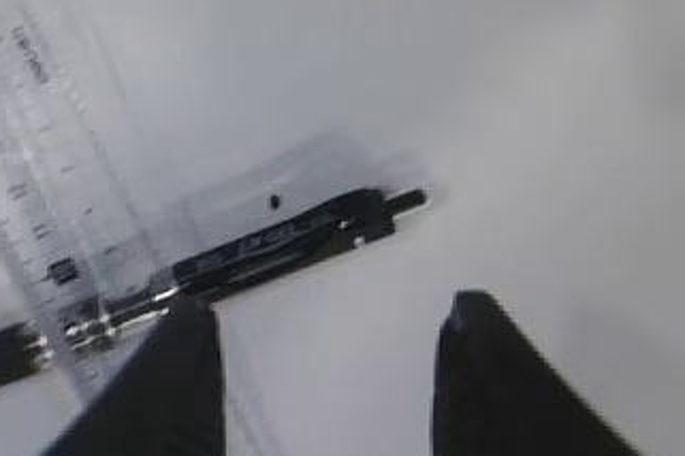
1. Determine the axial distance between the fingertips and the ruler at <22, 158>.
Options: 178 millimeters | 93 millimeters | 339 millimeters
93 millimeters
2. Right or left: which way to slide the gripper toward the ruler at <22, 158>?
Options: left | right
left
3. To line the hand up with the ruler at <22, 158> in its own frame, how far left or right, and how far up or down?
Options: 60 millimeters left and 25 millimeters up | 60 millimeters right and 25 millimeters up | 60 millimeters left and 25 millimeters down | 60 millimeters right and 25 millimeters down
60 millimeters left and 25 millimeters down
